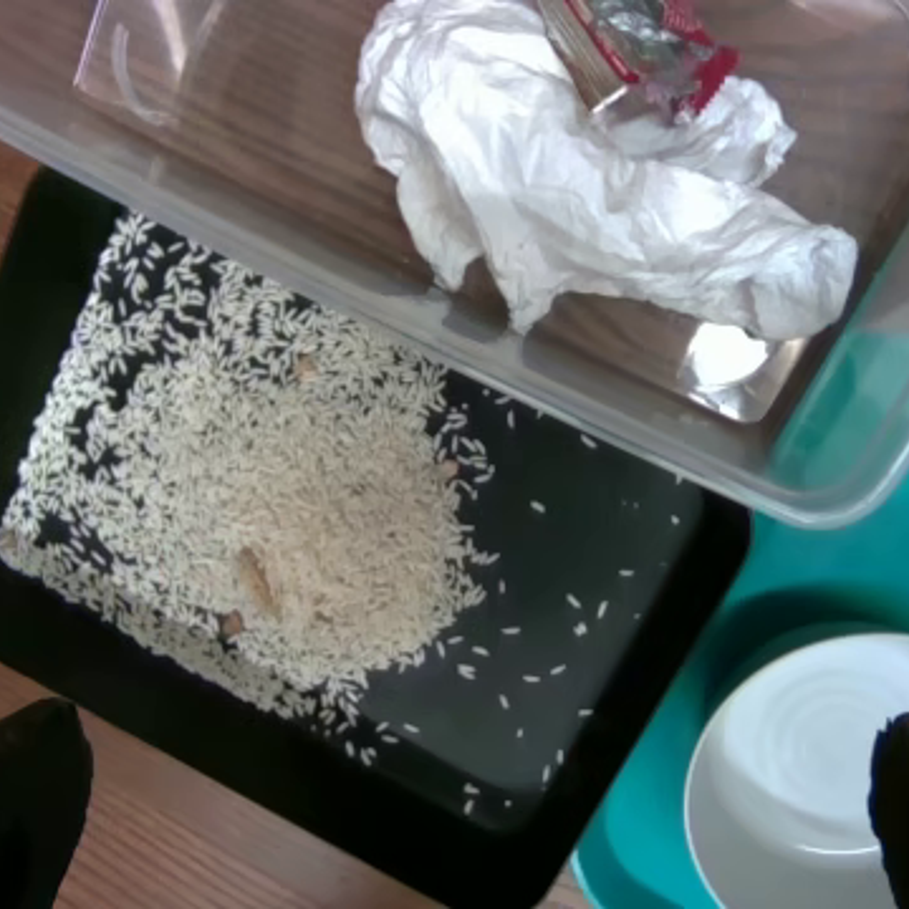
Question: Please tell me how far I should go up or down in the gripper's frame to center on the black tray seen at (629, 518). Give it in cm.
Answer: It's 8.2 centimeters down in the gripper's frame.

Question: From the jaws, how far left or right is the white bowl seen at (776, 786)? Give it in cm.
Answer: Approximately 10.7 centimeters right.

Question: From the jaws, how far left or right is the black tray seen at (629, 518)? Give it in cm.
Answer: Approximately 5.3 centimeters right.

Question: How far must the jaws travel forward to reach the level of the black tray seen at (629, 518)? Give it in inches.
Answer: 7.6 inches.

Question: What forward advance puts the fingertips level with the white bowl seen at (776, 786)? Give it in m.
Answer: Around 0.146 meters to go.

